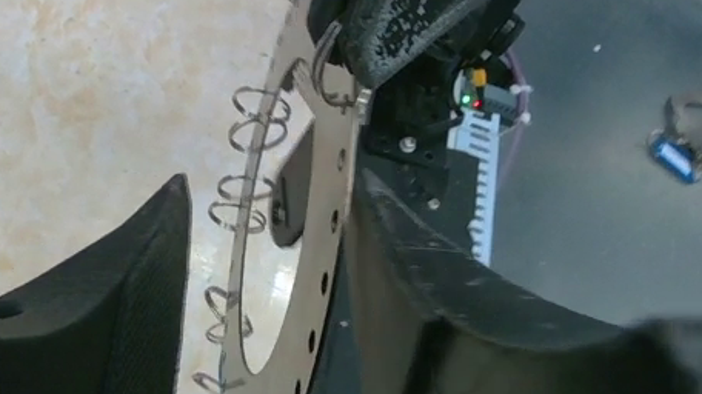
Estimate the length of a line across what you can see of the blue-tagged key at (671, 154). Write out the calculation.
Physical size ≈ 4.4 cm
Endpoints: (655, 142), (695, 173)
Size in pixels = √((695 - 655)² + (173 - 142)²) = 51 px
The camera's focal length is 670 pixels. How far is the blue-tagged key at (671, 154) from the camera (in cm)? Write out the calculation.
Depth = focal length · physical size / size in pixels = 670 · 4.4 / 51 = 57.8 cm
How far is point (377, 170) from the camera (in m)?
0.54
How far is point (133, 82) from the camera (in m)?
0.54
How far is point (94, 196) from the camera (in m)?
0.48
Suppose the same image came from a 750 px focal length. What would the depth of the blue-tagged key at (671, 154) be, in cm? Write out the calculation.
Depth = focal length · physical size / size in pixels = 750 · 4.4 / 51 = 64.7 cm
